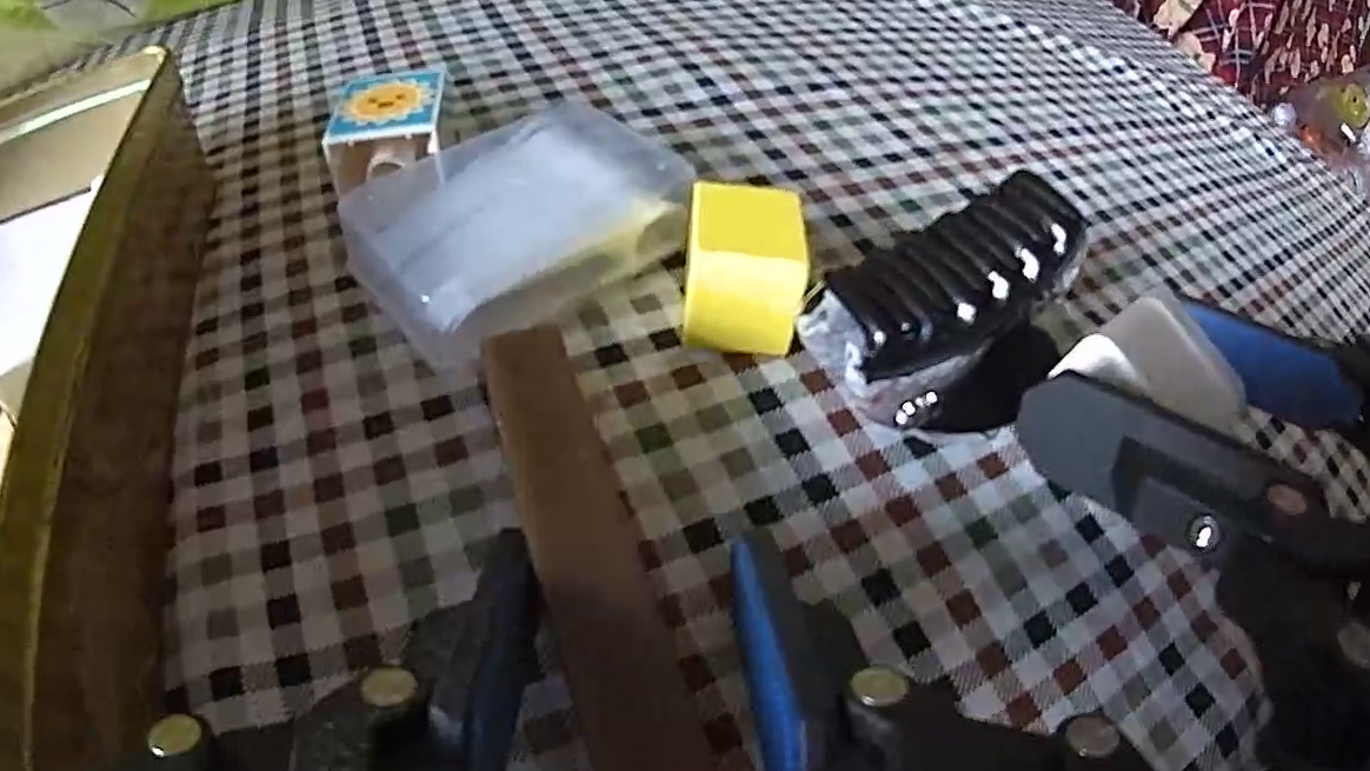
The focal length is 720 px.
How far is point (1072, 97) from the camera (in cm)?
27.9
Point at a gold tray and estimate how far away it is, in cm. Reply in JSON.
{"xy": [67, 635], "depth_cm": 8.1}
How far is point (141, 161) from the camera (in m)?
0.144
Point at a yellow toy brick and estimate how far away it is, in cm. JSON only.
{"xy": [747, 252], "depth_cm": 14.7}
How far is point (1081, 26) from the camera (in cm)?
35.7
